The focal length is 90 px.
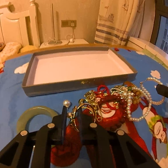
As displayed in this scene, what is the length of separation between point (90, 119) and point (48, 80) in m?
0.159

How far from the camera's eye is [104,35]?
0.743 metres

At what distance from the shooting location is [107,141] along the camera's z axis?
59 mm

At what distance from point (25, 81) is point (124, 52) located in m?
0.445

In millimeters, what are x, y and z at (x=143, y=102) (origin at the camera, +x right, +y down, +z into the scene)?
(155, 44, 188)

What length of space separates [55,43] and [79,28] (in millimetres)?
366

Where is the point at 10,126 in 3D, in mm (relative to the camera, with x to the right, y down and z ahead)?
(-135, 81, 109)

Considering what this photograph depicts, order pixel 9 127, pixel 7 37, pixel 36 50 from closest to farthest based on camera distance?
1. pixel 9 127
2. pixel 36 50
3. pixel 7 37

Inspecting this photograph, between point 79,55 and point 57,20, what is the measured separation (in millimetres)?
817

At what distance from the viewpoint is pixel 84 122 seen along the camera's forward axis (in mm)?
85

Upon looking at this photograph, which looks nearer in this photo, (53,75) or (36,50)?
(53,75)

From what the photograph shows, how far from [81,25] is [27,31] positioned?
63.0cm

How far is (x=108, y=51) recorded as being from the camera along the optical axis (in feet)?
1.110

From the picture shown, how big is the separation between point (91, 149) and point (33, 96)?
0.507 ft

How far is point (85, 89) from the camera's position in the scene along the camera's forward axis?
0.198 meters

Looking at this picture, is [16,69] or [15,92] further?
[16,69]

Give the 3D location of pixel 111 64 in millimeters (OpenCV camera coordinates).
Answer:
(97, -68, 293)

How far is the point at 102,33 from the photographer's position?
74.2 centimetres

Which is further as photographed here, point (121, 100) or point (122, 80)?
point (122, 80)

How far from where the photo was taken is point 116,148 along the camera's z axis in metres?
0.058

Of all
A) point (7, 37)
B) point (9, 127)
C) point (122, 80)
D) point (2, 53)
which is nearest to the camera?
point (9, 127)

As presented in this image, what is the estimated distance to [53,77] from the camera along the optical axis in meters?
0.215

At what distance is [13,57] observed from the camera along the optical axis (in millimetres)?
293
